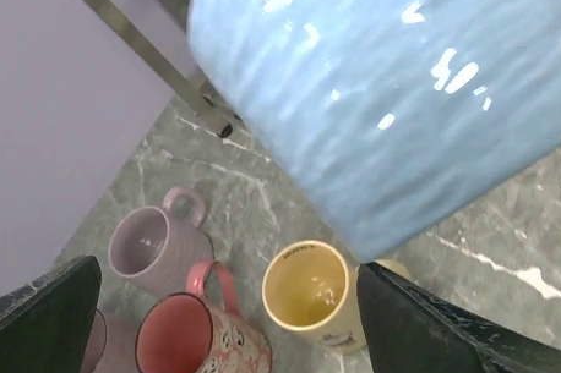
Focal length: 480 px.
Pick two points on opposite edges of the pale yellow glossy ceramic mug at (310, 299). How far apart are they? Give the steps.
Physical size ≈ 8.8 cm
Edges: (304, 241), (316, 342)
Size in pixels = √((316 − 304)² + (342 − 241)²) = 102 px
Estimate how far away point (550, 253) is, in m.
0.41
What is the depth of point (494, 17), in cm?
8.8
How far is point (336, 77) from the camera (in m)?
0.10
